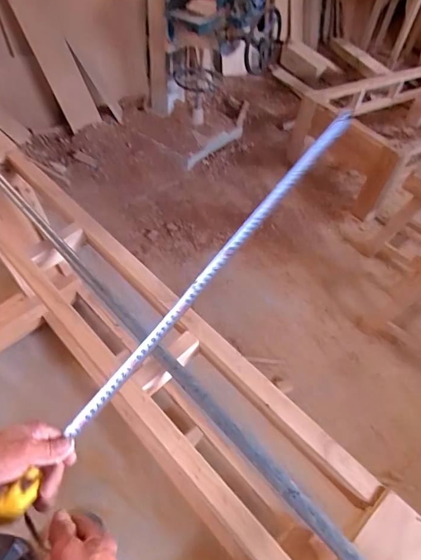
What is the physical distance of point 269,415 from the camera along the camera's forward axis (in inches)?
24.33

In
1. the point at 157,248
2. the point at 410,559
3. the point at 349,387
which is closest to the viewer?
the point at 410,559

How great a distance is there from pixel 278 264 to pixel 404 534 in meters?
1.637

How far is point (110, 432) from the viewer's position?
1.225 metres

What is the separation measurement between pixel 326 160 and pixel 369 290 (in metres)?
1.190

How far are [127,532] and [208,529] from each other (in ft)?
0.802

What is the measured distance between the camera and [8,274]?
5.533 ft

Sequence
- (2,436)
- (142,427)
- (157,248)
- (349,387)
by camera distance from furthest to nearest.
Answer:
(157,248) > (349,387) > (142,427) > (2,436)

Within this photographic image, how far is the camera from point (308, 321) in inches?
69.85

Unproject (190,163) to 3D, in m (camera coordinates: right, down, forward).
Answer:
(-0.142, -0.827, 2.673)

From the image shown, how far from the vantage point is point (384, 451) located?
144.3cm

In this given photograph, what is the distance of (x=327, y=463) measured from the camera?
56.1 centimetres

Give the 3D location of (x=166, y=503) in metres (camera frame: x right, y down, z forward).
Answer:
(-0.137, 0.691, 1.129)

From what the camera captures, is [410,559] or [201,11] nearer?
[410,559]

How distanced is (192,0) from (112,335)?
2040 mm

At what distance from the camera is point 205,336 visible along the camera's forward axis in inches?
28.02

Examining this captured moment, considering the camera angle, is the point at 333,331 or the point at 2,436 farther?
the point at 333,331

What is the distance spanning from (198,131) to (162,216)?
0.809 metres

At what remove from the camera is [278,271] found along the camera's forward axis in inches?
81.55

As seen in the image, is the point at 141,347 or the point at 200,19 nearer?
the point at 141,347

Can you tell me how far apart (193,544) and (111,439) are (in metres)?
0.400

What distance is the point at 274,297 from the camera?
188.7 centimetres

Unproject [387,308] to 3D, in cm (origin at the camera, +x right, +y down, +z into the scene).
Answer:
(86.3, 14.1, 184.8)
